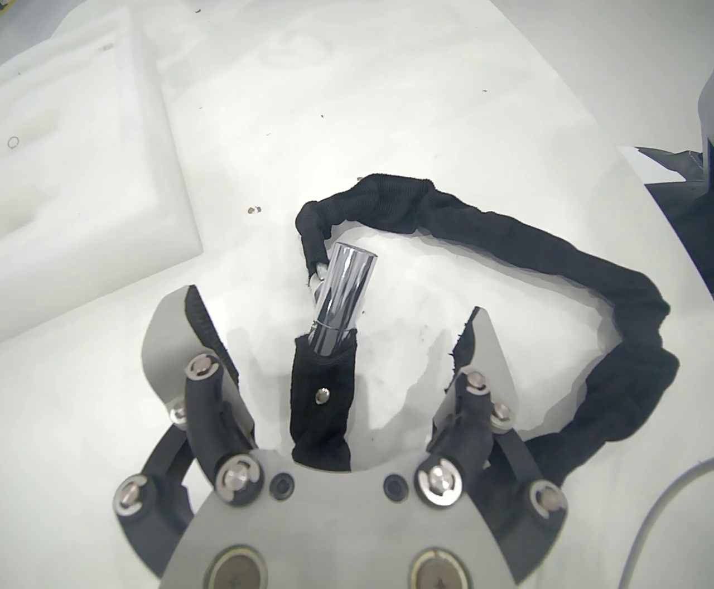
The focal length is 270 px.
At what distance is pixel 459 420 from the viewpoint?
0.075 metres

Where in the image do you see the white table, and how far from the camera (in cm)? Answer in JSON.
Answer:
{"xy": [390, 111], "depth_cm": 21.6}

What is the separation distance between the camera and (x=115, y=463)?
127 mm

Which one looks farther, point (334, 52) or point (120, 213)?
point (334, 52)

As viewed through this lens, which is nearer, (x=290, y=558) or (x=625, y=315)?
(x=290, y=558)

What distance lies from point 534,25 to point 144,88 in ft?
1.418

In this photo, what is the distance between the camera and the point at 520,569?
0.052m

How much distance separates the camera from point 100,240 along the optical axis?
132 millimetres

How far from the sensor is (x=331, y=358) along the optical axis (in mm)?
113

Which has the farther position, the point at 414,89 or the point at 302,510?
the point at 414,89

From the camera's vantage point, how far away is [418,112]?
0.215 metres

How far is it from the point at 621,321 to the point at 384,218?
0.469 feet

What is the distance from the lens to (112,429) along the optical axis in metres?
0.133

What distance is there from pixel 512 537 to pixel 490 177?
204 mm

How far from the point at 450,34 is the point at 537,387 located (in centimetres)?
34.8

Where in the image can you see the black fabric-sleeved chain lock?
(558, 262)

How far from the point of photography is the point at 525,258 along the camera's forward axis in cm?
14.6

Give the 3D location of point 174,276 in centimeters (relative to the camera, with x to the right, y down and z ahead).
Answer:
(-10.6, -1.5, 16.7)

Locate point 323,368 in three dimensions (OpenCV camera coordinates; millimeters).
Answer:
(-8, 29, 113)
